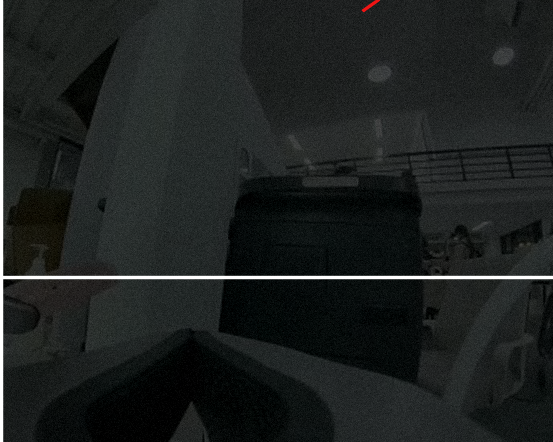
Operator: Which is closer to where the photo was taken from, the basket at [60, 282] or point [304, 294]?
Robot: the basket at [60, 282]
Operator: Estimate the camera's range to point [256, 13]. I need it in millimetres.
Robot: 3168 mm
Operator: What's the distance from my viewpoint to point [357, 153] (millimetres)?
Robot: 5613 mm
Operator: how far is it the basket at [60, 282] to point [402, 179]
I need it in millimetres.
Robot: 659 mm
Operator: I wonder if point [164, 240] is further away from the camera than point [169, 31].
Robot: no
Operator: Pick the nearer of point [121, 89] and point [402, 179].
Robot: point [402, 179]
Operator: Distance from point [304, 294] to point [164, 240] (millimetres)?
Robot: 348 mm
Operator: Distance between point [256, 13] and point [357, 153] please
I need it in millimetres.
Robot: 3569 mm
